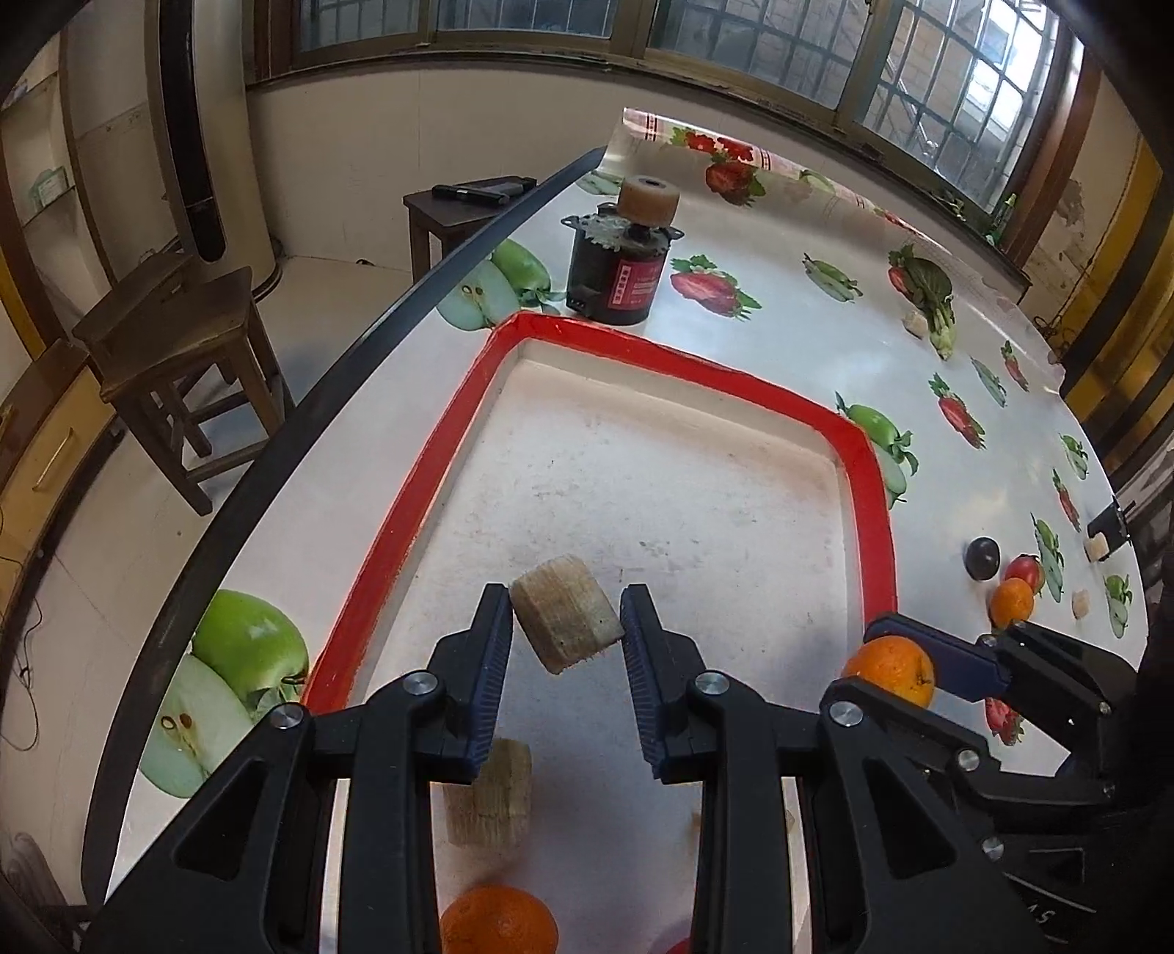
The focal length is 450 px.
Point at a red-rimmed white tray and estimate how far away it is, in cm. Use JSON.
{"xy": [434, 483], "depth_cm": 16.8}
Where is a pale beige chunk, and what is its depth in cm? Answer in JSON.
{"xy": [565, 623], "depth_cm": 10.7}
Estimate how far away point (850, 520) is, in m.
0.204
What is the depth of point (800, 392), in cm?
26.3
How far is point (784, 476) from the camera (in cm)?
21.7
